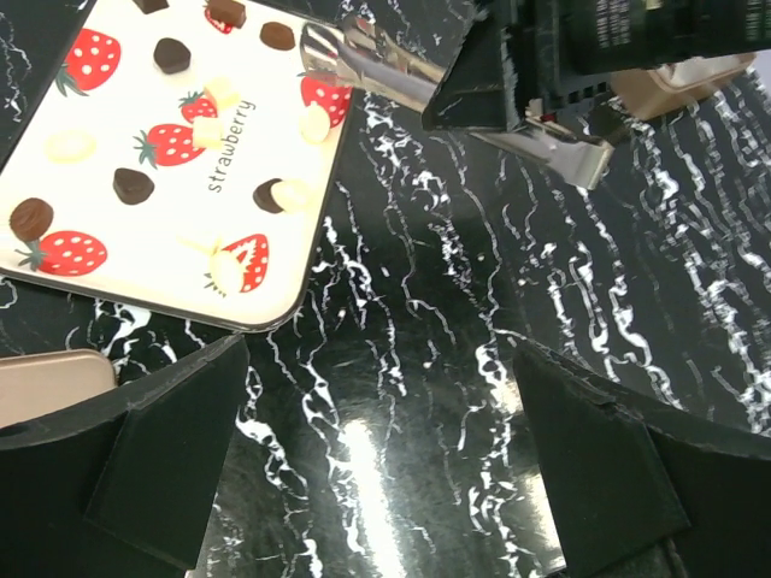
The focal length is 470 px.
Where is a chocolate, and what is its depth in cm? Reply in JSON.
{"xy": [30, 219], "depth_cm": 37.5}
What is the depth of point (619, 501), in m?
0.085
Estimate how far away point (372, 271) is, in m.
0.444
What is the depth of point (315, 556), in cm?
35.8
